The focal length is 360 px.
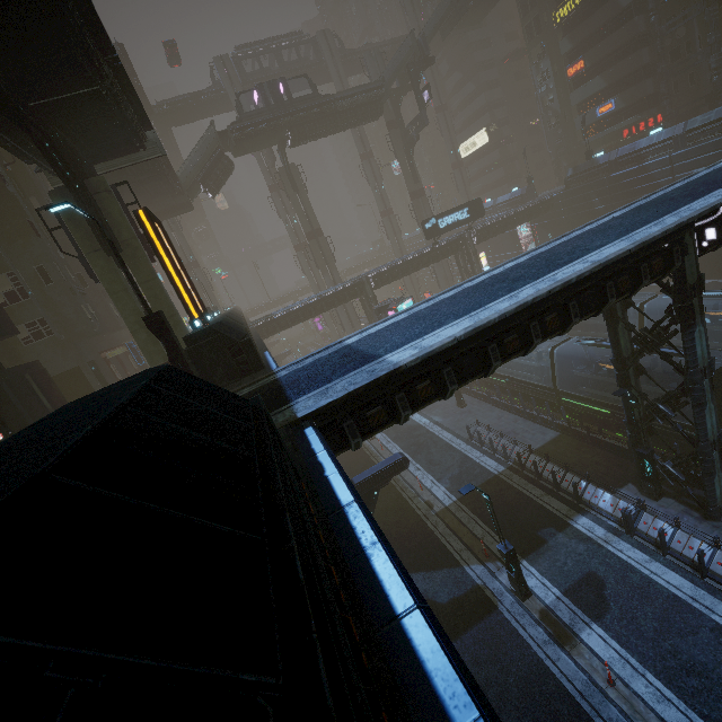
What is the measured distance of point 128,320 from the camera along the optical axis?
16016 millimetres

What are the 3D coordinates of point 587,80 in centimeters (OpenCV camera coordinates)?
(2798, -3468, 4466)

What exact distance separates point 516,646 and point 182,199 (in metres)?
43.7

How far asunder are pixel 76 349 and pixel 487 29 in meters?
75.4

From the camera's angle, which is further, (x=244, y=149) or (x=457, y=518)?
(x=244, y=149)

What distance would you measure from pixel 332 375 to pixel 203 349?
5.28 metres

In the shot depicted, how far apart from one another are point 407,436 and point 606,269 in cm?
2123

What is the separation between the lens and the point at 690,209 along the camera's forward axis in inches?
388

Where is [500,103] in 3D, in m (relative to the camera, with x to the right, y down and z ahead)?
(24.08, -44.56, 62.41)

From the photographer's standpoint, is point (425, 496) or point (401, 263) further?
point (401, 263)

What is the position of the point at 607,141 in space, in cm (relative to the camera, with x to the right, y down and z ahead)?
(3282, -2921, 4806)

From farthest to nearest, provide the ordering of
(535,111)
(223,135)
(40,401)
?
(535,111) > (223,135) > (40,401)

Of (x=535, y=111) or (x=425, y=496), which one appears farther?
(x=535, y=111)

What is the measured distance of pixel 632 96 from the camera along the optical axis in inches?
1613

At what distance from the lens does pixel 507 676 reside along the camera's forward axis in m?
12.1

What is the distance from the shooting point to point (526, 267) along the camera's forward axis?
11000mm

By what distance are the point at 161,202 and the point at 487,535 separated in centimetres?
4008

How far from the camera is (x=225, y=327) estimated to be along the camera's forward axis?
11.7m

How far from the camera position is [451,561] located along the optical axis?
16859mm

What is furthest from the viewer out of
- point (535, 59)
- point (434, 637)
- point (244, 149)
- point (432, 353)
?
point (535, 59)

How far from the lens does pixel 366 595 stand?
9.46 ft

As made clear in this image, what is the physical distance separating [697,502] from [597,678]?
805 centimetres

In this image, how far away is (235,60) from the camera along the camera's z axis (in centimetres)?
5075
